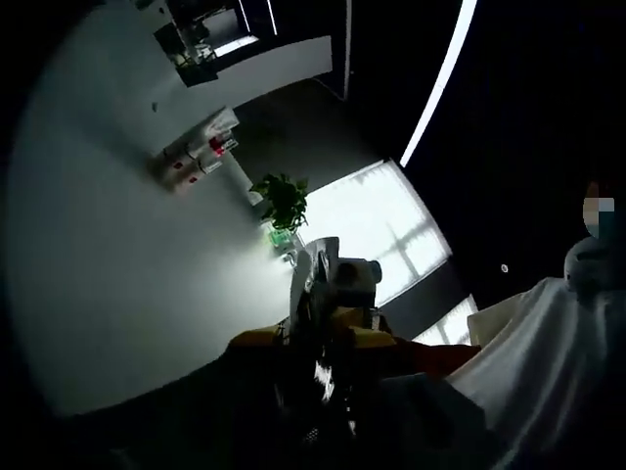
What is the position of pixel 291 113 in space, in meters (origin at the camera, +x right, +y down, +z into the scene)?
(-0.423, -2.072, 3.051)

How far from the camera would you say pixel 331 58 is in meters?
2.36

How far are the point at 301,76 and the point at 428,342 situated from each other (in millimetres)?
4294

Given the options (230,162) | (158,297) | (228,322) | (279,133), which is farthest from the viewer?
(279,133)

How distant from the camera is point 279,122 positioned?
9.808 feet

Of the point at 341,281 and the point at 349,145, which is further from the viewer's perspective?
the point at 349,145

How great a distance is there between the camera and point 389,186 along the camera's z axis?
9.411ft

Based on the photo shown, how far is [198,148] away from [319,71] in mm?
3346

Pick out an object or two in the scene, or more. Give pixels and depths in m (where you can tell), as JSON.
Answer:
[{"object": "potted plant", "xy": [284, 201], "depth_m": 1.201}, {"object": "white wall", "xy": [117, 274]}]

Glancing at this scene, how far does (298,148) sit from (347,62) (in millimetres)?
1639

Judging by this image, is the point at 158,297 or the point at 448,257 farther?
the point at 448,257

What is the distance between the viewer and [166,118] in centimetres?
39.9

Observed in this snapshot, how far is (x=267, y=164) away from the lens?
2830mm

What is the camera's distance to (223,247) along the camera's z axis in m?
0.49

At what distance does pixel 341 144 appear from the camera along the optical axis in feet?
9.73

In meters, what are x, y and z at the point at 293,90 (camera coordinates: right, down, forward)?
(-0.435, -2.735, 3.197)

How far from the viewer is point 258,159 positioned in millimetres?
2837

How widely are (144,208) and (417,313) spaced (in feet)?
9.34
